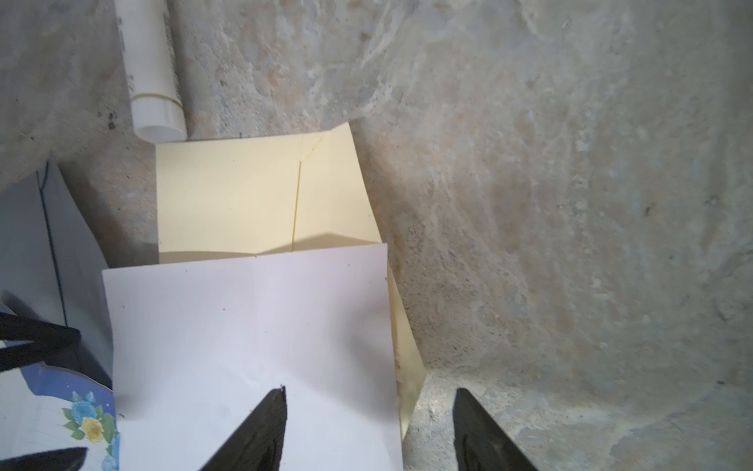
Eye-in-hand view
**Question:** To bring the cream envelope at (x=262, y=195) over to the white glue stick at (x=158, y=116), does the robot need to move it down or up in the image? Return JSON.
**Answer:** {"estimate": "up"}

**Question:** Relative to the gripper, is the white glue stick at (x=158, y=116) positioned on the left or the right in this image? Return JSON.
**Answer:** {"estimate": "left"}

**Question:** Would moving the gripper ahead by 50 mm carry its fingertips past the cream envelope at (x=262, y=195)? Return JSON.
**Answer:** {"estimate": false}

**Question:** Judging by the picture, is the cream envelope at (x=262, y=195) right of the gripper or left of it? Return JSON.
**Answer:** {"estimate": "left"}

